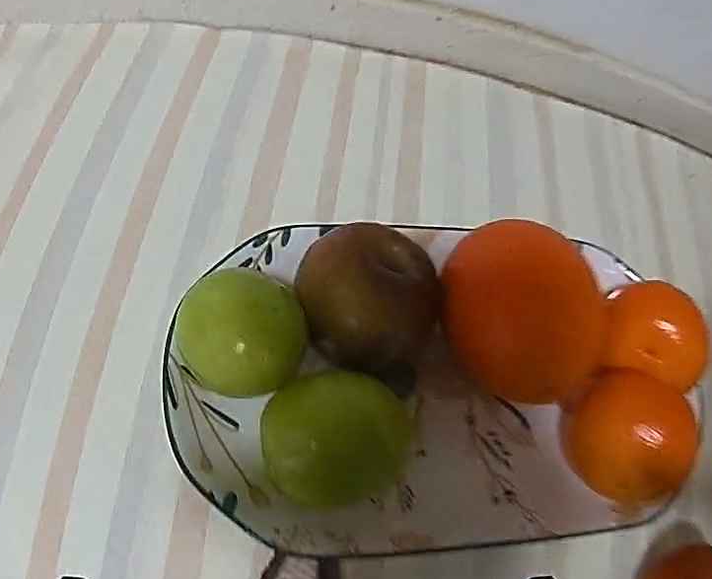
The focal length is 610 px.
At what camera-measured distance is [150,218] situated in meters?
0.321

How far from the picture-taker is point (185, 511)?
0.819 feet

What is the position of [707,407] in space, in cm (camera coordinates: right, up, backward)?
(22.0, -6.2, -32.7)

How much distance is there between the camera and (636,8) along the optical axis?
0.364m

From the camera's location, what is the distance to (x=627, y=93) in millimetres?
419

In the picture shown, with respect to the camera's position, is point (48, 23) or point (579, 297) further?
point (48, 23)

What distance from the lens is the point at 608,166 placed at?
0.408 metres

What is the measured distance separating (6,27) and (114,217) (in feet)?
0.764

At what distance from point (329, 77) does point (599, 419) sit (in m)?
0.278

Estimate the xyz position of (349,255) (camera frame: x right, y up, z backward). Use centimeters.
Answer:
(-0.2, 1.4, -24.9)

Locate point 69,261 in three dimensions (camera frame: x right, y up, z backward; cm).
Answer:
(-15.2, 2.0, -30.1)

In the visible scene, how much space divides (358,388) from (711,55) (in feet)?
1.255

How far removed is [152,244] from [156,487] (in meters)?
0.132

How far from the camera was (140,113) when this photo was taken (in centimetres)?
35.9

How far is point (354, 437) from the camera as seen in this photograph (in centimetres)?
22.1

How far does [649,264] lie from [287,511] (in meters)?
0.283

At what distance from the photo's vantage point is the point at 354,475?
0.221 metres

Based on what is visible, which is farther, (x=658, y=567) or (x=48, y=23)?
(x=48, y=23)

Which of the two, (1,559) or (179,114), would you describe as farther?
(179,114)

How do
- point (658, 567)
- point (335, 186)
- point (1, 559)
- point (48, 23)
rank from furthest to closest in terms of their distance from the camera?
1. point (48, 23)
2. point (335, 186)
3. point (658, 567)
4. point (1, 559)

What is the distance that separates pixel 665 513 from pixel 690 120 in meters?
0.311

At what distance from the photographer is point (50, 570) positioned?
0.224 metres

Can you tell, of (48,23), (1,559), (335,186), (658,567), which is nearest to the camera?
(1,559)
